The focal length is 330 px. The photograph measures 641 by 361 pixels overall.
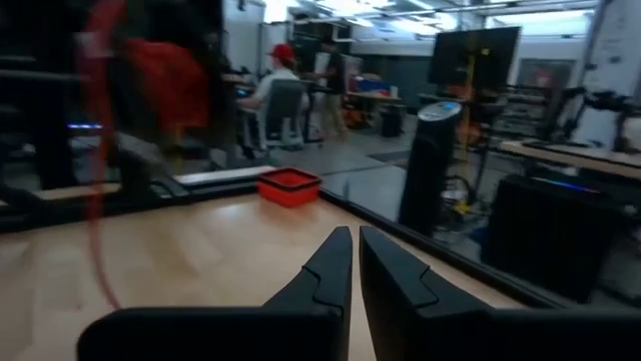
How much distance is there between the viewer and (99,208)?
57.1 cm

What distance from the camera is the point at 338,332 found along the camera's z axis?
36 mm

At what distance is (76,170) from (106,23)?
0.920 m

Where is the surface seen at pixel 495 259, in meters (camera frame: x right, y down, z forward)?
(1.086, 0.487, 2.043)

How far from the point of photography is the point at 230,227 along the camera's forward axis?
0.588 metres

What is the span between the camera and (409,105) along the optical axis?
5585 millimetres

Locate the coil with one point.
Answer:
(160, 74)

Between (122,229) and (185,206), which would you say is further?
(185,206)

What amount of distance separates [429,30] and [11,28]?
610.3 centimetres

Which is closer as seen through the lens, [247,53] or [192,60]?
[192,60]

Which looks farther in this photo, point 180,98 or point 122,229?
point 122,229

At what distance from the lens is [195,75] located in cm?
15.9

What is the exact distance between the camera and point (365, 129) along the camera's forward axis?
19.689 ft

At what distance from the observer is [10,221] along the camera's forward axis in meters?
0.493

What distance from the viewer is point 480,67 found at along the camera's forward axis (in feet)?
8.048

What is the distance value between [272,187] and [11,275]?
42.5cm

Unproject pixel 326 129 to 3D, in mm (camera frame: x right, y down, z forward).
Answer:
(40, -780, 4885)

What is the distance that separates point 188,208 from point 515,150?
2240mm
